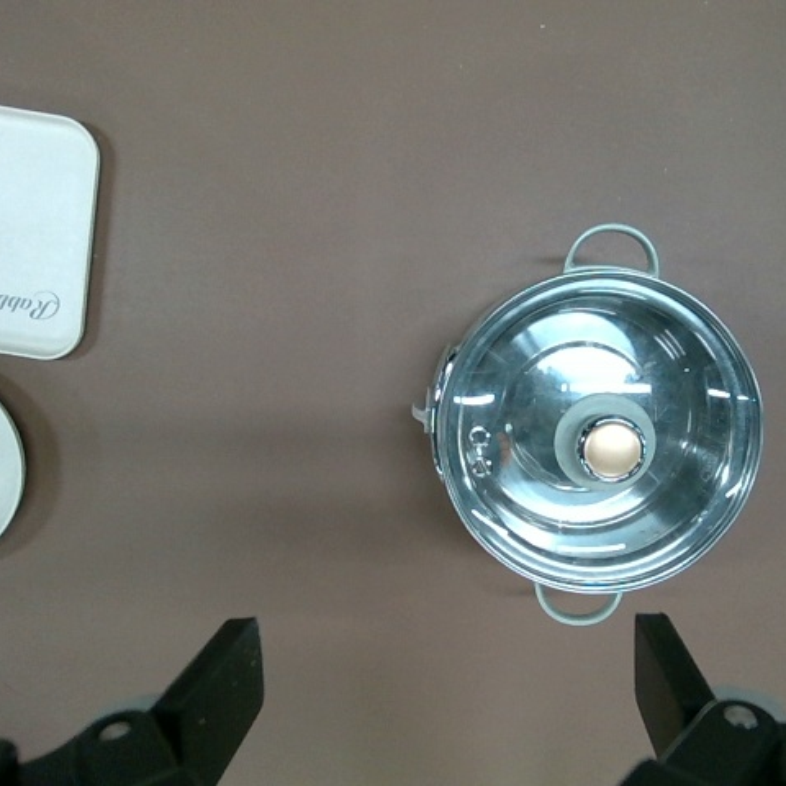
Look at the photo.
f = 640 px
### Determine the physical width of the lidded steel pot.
about 0.250 meters

